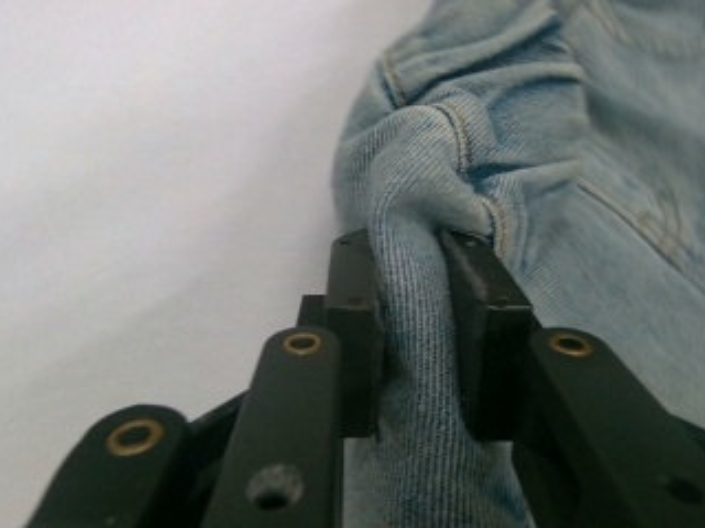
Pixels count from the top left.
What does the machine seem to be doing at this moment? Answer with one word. Grasping
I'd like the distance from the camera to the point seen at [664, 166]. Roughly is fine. Close to 181mm.
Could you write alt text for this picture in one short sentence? A black two-jaw gripper pinches a fold of light blue denim on a white surface.
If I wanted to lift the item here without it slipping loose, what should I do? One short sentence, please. Keep the jaws closed firmly on the bunched fold and raise it slowly.
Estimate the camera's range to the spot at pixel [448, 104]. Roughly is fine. Estimated at 131mm.
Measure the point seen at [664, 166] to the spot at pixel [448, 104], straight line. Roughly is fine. 106mm
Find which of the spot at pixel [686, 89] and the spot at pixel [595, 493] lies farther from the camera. The more distant is the spot at pixel [686, 89].
